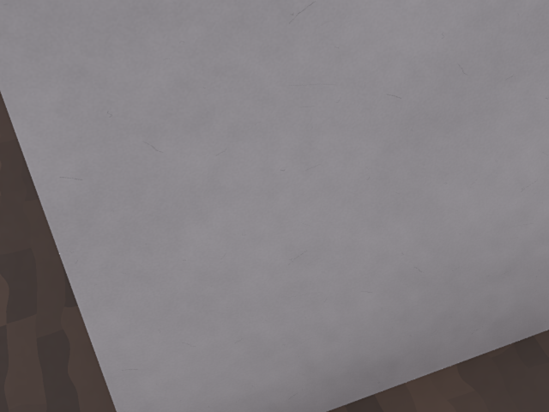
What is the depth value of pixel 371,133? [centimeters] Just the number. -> 19.8
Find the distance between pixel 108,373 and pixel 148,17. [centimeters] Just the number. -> 13.0
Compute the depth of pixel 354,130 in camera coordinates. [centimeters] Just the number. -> 19.5
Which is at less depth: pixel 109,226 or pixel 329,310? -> pixel 109,226
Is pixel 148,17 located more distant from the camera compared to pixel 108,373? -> Nope
